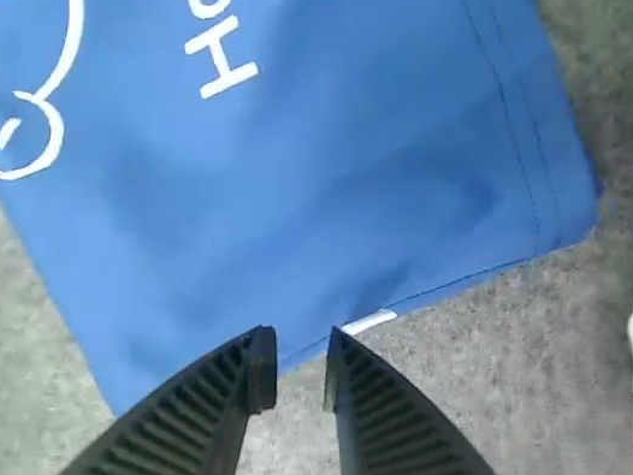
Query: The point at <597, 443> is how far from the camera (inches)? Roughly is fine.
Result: About 8 inches from the camera.
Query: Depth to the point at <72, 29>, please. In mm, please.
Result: It's about 165 millimetres away.
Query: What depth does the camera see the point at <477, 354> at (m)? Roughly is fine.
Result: That's 0.19 metres.
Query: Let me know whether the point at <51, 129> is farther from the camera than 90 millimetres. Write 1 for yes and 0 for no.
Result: 1
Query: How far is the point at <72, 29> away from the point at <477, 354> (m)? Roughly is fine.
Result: Roughly 0.17 metres in a straight line.
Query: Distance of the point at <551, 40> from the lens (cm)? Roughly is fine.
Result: I'd say 17 centimetres.
